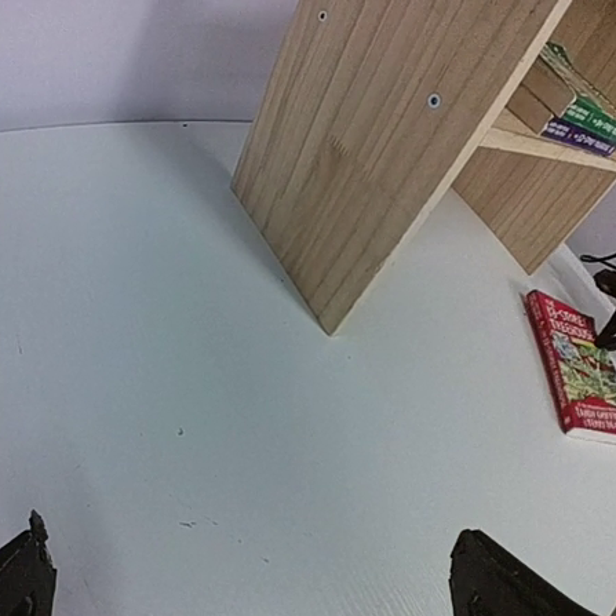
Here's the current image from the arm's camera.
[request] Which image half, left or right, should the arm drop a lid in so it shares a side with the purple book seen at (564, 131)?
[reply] right
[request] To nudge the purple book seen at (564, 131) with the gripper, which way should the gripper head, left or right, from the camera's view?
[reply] right
